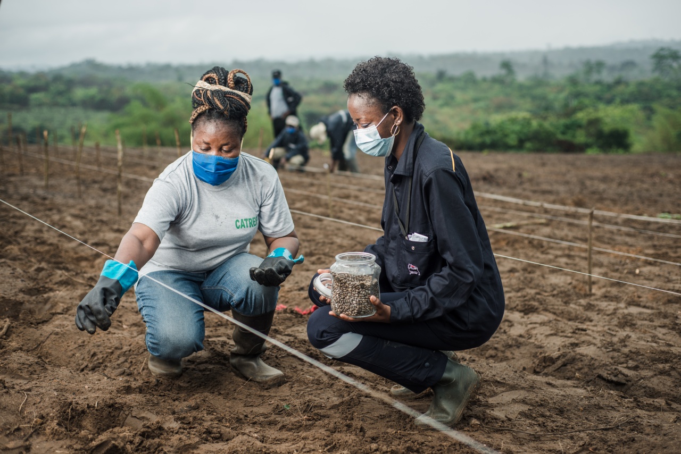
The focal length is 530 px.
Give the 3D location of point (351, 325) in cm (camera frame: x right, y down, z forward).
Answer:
(4, 39, 211)

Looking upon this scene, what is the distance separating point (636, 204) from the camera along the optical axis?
744 centimetres

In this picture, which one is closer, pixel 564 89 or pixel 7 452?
pixel 7 452

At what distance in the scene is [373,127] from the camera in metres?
2.11

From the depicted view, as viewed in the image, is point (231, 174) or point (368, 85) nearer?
point (368, 85)

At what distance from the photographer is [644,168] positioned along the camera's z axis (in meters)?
11.0

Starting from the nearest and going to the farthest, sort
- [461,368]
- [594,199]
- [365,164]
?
[461,368]
[594,199]
[365,164]

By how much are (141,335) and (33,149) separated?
37.4 ft

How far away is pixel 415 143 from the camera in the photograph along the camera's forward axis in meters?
2.09

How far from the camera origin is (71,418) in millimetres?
2018

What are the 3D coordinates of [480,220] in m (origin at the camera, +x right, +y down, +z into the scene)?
(0.55, -0.03, 2.10)

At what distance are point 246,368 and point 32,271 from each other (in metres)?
2.27

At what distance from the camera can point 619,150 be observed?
15062mm

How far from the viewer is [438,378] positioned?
2.13 m

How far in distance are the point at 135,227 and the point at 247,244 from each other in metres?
0.62

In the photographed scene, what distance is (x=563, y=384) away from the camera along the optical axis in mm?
2721

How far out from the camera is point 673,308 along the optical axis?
3664 mm

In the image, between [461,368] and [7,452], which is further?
[461,368]

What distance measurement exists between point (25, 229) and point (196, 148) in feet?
12.2

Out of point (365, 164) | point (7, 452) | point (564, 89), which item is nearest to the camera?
point (7, 452)

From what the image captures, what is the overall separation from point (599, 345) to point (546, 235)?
9.34 ft

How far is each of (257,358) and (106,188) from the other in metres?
6.22

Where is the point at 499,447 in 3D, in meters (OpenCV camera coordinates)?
(0.60, 0.83, 2.00)
